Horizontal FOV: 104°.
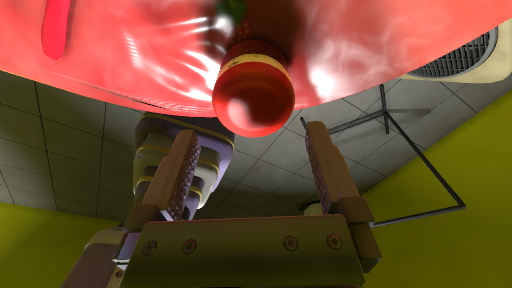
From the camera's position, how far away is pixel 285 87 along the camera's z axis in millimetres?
136

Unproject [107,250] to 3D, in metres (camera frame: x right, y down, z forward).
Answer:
(-0.240, 0.172, 0.328)

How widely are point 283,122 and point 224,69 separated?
0.188 ft

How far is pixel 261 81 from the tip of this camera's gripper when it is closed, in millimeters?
36

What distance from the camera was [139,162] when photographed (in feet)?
1.531

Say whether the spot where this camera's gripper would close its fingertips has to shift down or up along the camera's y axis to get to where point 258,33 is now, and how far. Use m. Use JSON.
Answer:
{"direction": "up", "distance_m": 0.085}

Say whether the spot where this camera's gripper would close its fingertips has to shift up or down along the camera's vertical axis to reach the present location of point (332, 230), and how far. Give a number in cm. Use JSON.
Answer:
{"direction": "down", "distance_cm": 3.3}

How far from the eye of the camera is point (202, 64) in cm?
18.3

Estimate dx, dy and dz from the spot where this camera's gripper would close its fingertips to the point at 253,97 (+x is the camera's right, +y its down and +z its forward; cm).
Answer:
(0.2, -2.6, 0.7)

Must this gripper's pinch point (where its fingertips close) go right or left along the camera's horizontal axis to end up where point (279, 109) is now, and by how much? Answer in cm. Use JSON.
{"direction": "right", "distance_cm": 2.0}

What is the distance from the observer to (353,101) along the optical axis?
1036mm

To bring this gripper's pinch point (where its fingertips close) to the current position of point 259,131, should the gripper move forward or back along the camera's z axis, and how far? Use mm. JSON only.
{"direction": "forward", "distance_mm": 28}

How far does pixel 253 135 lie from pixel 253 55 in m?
0.059

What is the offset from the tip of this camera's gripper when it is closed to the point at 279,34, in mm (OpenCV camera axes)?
(23, -84, 37)

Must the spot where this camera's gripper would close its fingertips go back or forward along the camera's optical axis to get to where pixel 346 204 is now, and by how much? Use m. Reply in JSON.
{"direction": "back", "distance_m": 0.052}

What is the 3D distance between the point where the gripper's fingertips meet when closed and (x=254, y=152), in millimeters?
1157

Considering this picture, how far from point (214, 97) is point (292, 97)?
0.055m

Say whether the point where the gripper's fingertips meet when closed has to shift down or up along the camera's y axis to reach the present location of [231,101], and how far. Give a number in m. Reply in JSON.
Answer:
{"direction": "up", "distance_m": 0.024}

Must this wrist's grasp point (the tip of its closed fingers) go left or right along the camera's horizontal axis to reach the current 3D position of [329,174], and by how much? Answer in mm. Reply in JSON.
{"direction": "right", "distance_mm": 37}

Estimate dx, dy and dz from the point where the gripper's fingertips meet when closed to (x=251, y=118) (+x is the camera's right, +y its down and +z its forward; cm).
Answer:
(0.0, -1.3, 1.9)
